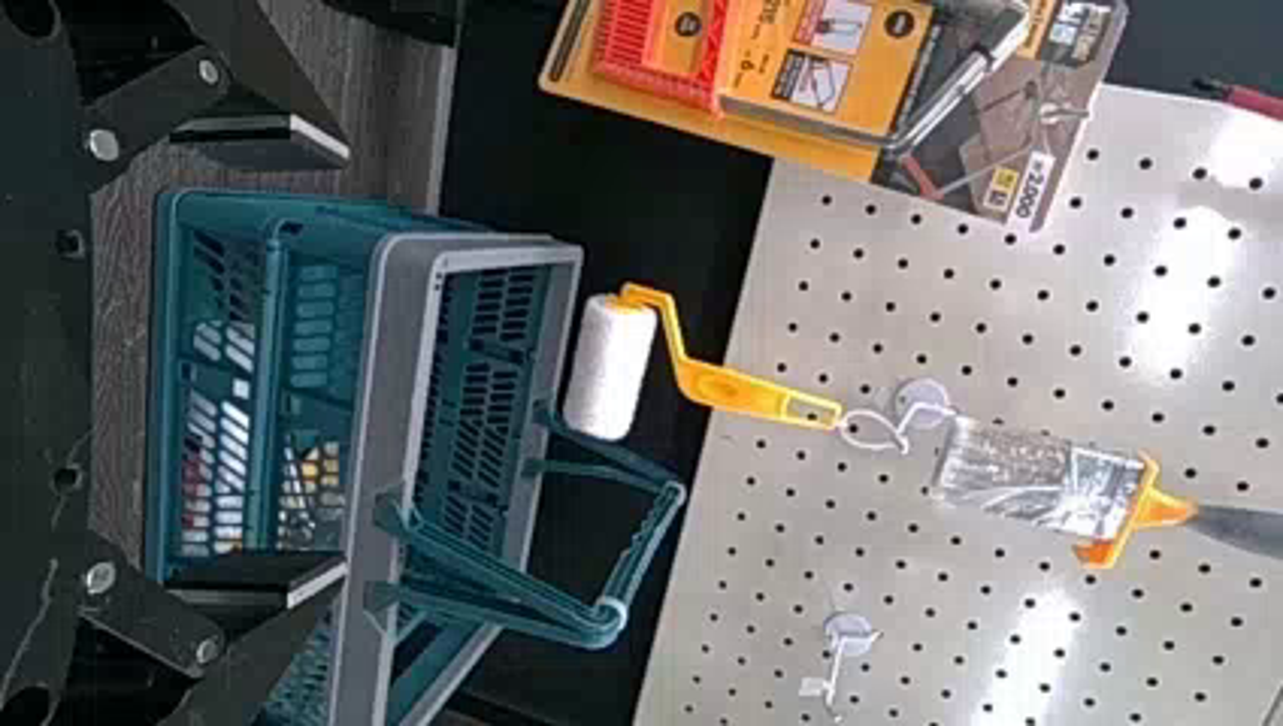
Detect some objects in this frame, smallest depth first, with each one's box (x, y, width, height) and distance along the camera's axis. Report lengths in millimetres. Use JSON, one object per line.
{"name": "teal plastic basket", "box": [145, 191, 539, 535], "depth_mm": 298}
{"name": "orange paint tool package", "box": [539, 0, 587, 230], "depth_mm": 328}
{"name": "yellow paint roller", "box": [563, 284, 278, 158], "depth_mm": 374}
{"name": "white pegboard", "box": [638, 88, 645, 638], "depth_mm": 398}
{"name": "white hook", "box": [838, 378, 121, 79], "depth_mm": 433}
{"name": "white hook", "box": [799, 611, 82, 112], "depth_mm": 473}

